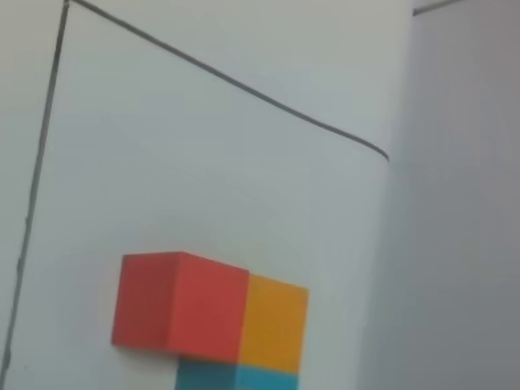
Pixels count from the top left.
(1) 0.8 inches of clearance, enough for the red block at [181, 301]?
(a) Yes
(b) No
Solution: (b)
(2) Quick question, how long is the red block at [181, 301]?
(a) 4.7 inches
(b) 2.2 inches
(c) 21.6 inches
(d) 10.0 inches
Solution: (b)
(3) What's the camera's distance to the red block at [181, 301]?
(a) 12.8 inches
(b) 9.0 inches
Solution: (a)
